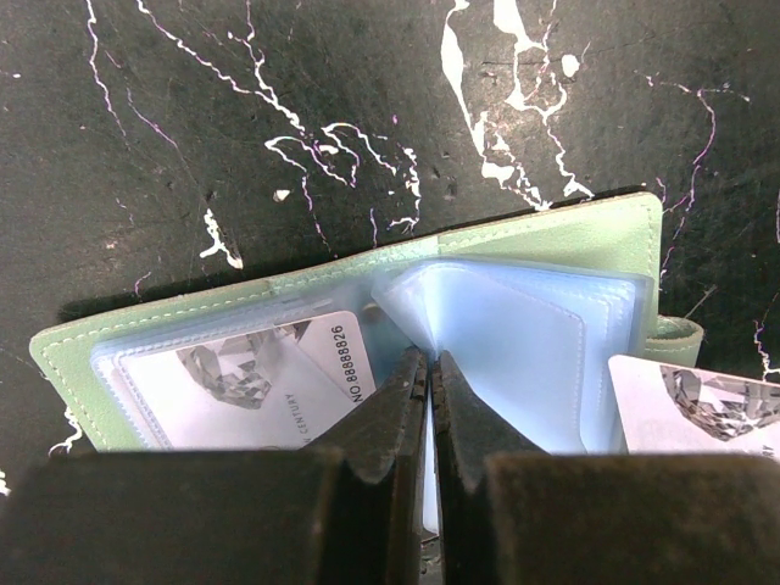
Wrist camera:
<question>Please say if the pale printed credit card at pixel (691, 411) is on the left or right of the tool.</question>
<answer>right</answer>
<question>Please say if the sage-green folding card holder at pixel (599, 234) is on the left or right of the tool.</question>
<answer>right</answer>
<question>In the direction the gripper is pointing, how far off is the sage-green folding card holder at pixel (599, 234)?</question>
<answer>1.8 centimeters</answer>
